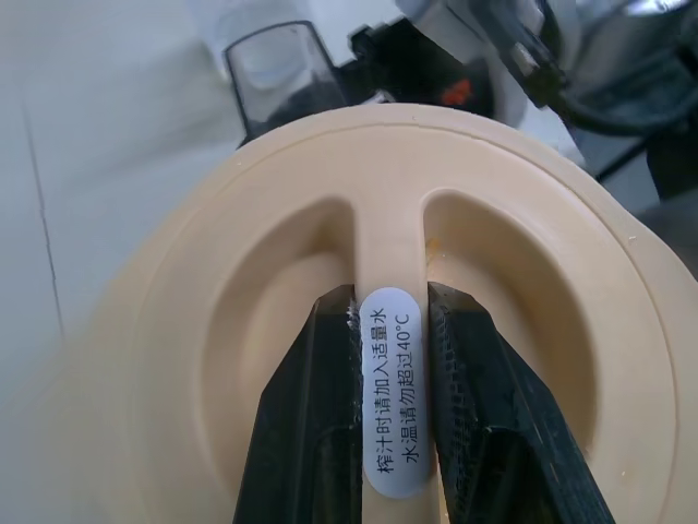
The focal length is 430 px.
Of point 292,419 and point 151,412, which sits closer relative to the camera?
point 292,419

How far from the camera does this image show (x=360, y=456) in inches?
2.39

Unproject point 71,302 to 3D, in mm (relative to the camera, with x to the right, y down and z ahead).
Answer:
(-183, 27, 281)

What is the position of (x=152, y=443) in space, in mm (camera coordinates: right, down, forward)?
(-40, 37, 87)

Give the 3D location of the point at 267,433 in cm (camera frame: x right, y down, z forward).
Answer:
(-1.2, 2.5, 6.2)

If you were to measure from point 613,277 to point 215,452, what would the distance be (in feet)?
0.313

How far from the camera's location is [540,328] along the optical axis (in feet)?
0.342

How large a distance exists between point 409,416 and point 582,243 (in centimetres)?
5.8

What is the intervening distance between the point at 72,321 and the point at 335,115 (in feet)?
0.837

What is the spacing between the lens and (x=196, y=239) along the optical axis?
0.100 m

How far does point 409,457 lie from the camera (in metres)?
0.080

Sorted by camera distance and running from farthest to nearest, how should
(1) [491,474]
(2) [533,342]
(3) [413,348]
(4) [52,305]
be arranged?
(4) [52,305]
(2) [533,342]
(3) [413,348]
(1) [491,474]

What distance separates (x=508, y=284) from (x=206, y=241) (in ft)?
0.249

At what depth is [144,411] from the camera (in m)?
0.089

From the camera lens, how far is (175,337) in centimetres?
9.2

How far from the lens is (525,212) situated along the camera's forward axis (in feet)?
0.333

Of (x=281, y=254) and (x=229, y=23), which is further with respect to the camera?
(x=229, y=23)

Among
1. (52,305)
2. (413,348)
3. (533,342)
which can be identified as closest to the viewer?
(413,348)

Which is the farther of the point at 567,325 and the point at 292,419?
the point at 567,325

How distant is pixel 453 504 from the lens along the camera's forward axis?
6.8 centimetres

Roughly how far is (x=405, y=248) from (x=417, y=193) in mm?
15

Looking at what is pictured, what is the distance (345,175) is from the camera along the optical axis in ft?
0.341

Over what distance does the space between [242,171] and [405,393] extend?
0.213 feet
